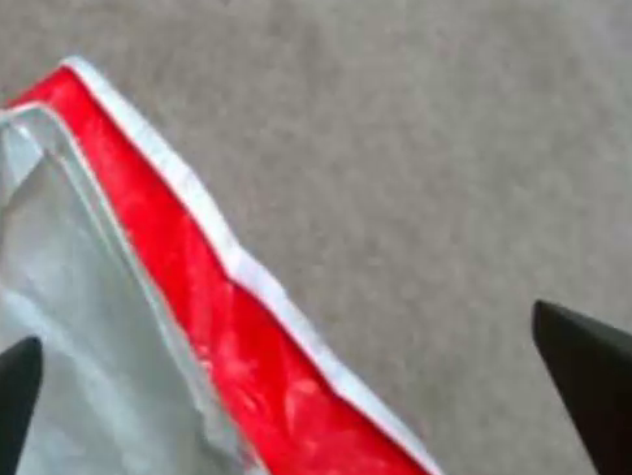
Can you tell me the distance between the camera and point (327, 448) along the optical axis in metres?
0.17

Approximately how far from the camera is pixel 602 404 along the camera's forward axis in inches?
4.44

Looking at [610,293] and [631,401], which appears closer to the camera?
[631,401]

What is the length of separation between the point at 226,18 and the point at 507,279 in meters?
0.13

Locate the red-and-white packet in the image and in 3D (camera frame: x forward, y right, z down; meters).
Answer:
(174, 418), at (0.135, -0.031, 0.029)

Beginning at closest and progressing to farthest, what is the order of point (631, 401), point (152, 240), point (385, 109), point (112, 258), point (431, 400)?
point (631, 401)
point (112, 258)
point (152, 240)
point (431, 400)
point (385, 109)

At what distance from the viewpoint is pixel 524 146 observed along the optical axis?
27.2 centimetres

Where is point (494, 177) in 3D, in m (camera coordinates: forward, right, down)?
(0.259, 0.068, -0.017)

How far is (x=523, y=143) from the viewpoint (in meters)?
0.27

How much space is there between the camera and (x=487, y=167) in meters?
0.26

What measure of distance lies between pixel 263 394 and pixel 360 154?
9.3 cm

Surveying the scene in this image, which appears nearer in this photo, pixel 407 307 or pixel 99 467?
pixel 99 467

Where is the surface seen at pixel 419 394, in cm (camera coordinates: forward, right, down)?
(20.7, 3.2, 3.8)

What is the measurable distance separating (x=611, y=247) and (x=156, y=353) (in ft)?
0.66

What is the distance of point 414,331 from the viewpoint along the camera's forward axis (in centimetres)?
21.6

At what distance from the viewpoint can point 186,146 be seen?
0.697 ft

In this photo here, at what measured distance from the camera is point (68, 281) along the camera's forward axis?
13.8 cm

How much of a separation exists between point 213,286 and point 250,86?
0.08m
